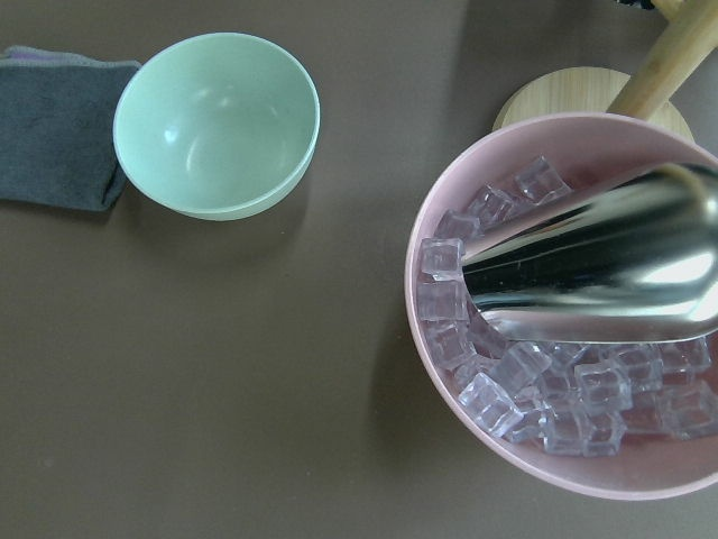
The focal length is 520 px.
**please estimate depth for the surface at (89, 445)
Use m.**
0.332 m

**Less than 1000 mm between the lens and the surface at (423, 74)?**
yes

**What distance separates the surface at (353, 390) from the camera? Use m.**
0.340 m

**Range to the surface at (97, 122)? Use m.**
0.392 m

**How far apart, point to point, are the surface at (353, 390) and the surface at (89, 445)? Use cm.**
17.3 cm

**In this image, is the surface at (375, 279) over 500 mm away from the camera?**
no

